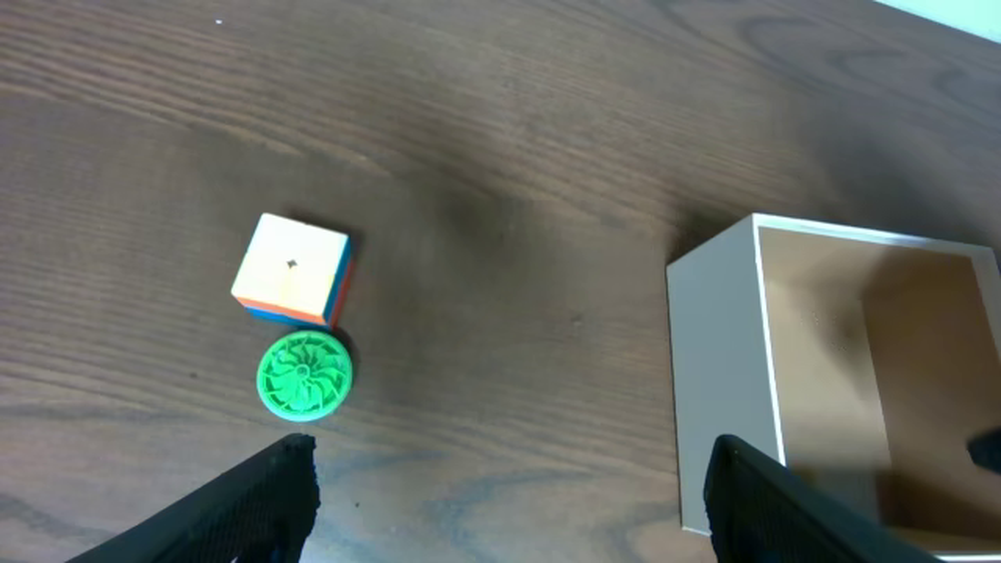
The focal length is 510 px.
**How wide is the green disc seen at (x=304, y=369) from the gripper's point of view? Answer in cm. Tell me briefly.**
That'd be about 5.0 cm.

**What distance is the small colour cube seen at (x=290, y=283) from the camera at? Answer in cm. Tell me briefly.**
27.7 cm from the camera.

**What's the camera depth reading for the green disc seen at (x=304, y=369)? Answer in cm. Tell me briefly.**
Depth: 28.8 cm.

